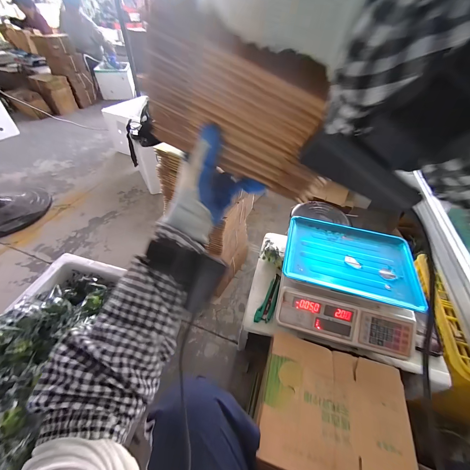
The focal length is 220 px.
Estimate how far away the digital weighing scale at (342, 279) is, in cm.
61.3
